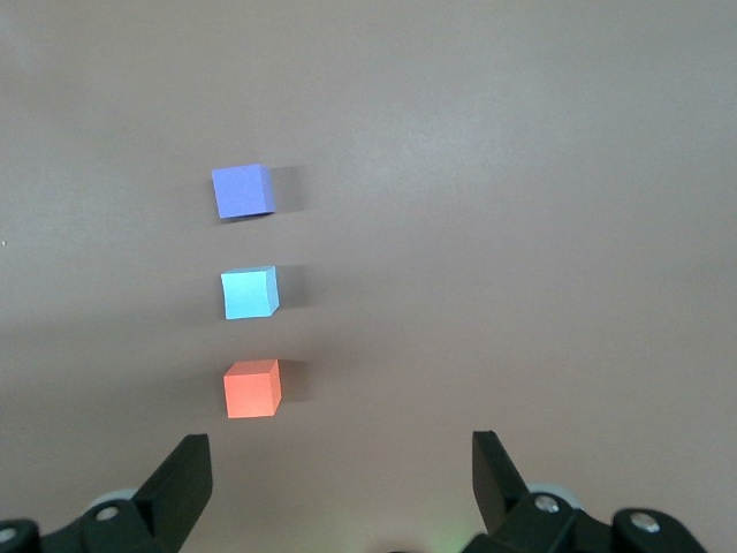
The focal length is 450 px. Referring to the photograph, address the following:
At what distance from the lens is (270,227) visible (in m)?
0.624

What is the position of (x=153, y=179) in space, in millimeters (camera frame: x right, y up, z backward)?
(-300, 136, -610)

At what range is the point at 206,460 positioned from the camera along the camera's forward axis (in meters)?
0.153

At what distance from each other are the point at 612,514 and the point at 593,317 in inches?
12.84

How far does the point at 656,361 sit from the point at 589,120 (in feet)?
1.209

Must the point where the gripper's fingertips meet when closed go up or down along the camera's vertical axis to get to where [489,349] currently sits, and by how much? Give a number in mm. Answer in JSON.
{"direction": "down", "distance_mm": 45}

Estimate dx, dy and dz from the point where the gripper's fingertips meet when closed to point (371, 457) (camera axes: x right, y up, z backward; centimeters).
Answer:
(1.1, -21.5, -51.6)

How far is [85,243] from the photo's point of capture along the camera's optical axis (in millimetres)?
622

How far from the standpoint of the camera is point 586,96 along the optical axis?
1.968 feet

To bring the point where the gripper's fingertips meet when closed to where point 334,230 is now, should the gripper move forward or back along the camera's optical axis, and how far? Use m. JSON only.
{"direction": "forward", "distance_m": 0.461}

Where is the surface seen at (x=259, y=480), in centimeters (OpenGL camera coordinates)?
(-17.2, -31.3, -68.4)

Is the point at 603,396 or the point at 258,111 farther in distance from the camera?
the point at 603,396

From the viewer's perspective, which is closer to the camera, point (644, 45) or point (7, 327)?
point (644, 45)

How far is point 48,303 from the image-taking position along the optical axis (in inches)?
24.99

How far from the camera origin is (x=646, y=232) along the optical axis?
0.631 m

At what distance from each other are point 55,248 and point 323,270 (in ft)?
1.240

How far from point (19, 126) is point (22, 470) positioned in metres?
0.508

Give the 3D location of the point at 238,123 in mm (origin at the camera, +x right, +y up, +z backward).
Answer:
(-179, 209, -600)

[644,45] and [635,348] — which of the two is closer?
[644,45]

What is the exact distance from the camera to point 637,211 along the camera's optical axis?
626 millimetres

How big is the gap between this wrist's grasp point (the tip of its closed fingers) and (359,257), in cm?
47.6

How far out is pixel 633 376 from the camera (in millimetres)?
665

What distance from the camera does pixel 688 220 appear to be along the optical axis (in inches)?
24.75

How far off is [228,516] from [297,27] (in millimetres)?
723

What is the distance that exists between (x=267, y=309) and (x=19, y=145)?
0.410m
